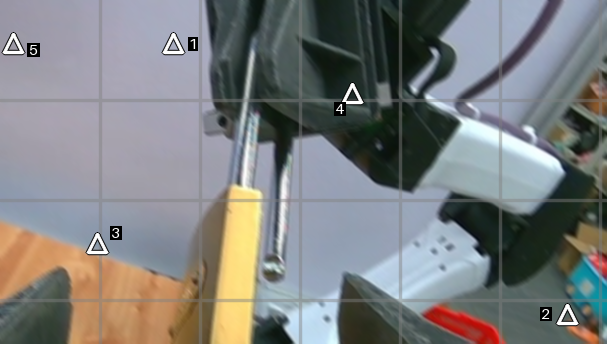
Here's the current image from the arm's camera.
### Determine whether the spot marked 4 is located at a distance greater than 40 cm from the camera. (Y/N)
N

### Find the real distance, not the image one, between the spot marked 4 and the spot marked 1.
Looks like 51.9 cm.

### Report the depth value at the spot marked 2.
I'd estimate 358.2 cm.

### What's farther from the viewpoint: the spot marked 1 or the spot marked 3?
The spot marked 3 is further.

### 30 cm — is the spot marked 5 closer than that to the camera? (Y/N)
N

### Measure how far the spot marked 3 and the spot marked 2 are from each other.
Somewhere around 341.1 cm.

